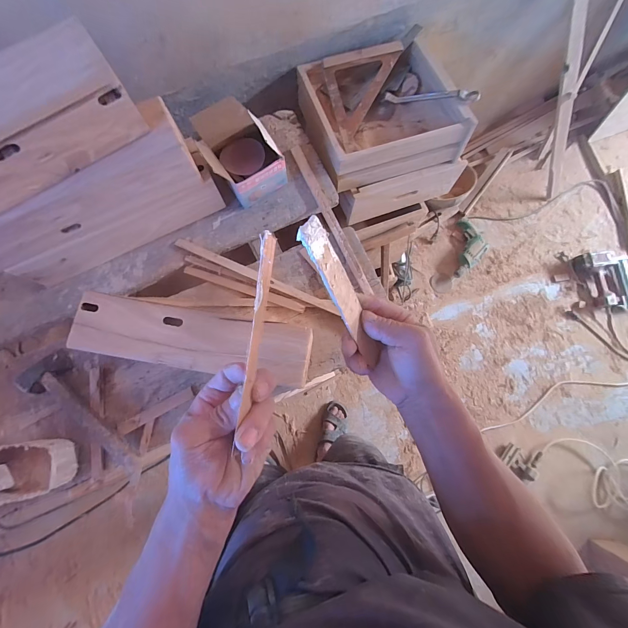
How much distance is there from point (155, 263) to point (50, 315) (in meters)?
0.273

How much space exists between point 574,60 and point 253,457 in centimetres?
155.0

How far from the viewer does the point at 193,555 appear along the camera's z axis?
269 millimetres

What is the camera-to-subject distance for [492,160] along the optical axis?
1514 mm

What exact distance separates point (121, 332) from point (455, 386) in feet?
4.196

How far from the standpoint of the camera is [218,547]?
282mm

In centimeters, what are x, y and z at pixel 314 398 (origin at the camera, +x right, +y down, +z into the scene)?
(0.1, 36.8, 137.7)

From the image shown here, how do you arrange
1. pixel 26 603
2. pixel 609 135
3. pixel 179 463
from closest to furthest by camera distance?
pixel 179 463 → pixel 26 603 → pixel 609 135

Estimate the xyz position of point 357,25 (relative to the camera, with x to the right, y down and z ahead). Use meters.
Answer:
(0.115, -0.756, 0.830)

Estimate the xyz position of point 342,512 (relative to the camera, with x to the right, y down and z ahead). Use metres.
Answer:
(0.032, 0.219, 0.348)

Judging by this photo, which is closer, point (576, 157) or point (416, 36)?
point (416, 36)

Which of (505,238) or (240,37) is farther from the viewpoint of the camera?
(505,238)

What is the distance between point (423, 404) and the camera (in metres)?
0.341

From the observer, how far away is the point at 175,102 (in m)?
0.827

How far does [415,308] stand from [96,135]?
1.259 meters

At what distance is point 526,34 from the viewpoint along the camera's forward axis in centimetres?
109.6

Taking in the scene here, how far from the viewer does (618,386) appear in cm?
130.3

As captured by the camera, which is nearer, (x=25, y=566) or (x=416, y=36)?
(x=416, y=36)

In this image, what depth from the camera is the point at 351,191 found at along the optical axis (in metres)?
0.881

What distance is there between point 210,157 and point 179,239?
21.1cm

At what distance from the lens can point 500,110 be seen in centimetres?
144.7

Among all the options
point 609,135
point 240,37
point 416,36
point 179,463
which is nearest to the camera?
point 179,463

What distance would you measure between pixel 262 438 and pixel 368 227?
0.884 meters
